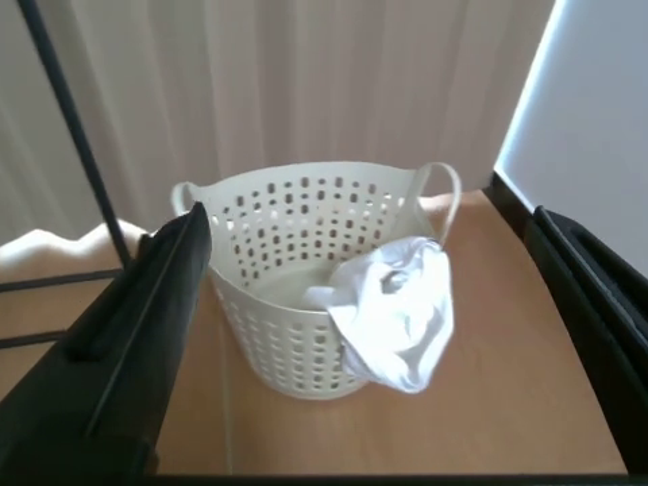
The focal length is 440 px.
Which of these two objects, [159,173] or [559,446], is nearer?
[559,446]

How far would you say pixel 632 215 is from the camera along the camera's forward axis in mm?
880

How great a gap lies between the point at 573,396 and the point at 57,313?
1.15 meters

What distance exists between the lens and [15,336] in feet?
3.15

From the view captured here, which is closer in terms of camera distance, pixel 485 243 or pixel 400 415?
pixel 400 415

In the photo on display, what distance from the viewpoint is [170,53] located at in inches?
36.13

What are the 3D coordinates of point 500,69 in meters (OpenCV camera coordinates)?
(0.454, -0.446, 1.103)

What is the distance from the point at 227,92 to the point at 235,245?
1.169 feet

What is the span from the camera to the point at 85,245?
3.834 feet

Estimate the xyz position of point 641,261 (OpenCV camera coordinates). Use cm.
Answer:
(65.3, 3.7, 86.5)

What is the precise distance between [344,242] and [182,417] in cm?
49.3

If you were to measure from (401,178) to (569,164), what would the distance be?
0.48 metres

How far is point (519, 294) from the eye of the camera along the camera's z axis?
110.5 cm

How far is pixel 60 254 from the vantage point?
3.761ft

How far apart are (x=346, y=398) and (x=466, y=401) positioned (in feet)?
0.80

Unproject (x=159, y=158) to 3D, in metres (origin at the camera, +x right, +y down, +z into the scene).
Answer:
(-0.396, -0.205, 1.069)

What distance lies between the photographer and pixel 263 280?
1.01m

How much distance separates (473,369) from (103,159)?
96.1 centimetres

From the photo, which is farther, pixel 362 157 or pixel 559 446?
pixel 362 157

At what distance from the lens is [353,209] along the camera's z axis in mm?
956

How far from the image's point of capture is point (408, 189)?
861mm
